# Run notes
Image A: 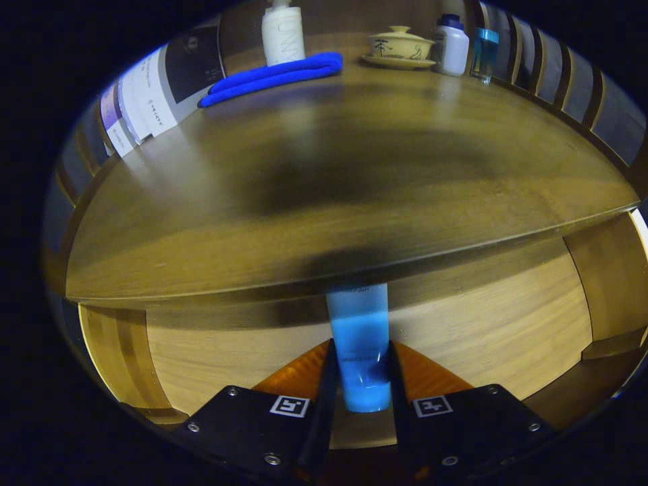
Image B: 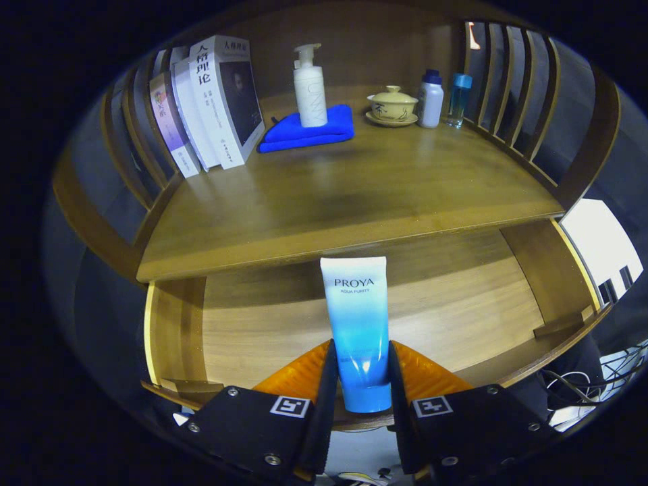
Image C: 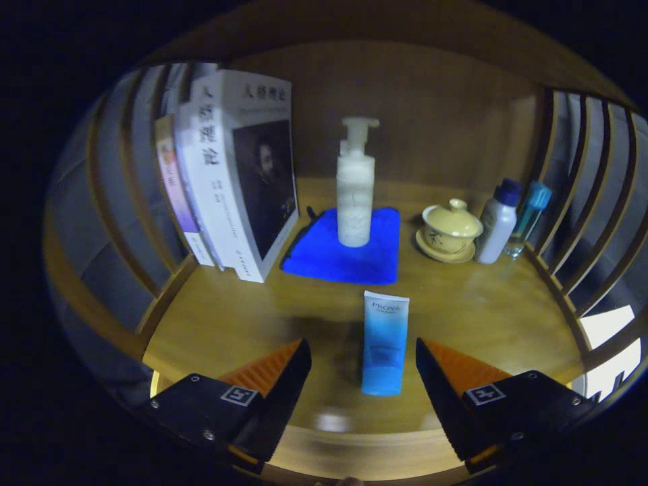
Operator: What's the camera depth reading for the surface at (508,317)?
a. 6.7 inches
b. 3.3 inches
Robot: a.
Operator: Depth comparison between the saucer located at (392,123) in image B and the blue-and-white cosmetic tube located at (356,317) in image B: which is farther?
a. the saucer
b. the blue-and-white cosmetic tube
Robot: a.
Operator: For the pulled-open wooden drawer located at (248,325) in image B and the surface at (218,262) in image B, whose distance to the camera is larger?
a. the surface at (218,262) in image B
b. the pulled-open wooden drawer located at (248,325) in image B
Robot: b.
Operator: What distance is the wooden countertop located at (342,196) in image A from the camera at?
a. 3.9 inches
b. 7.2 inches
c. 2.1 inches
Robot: b.
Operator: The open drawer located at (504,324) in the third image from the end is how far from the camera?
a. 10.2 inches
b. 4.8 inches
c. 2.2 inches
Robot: b.
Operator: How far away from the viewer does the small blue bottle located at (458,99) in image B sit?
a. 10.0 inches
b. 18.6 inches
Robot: a.
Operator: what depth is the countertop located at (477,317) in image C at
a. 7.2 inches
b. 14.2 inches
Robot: a.
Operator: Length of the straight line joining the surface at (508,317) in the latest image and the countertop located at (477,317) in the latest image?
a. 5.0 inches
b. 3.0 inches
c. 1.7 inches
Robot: c.
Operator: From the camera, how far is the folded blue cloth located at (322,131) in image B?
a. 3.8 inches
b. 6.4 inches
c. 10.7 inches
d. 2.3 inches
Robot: c.
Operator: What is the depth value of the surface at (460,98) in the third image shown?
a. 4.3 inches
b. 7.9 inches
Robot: b.
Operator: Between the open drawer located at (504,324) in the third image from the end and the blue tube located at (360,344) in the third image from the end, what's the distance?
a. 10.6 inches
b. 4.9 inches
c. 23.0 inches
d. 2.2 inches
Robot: b.
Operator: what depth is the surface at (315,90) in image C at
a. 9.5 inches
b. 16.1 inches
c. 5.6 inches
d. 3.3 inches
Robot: a.
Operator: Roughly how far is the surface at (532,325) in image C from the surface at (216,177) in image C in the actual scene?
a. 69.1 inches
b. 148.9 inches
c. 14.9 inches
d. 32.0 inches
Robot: c.
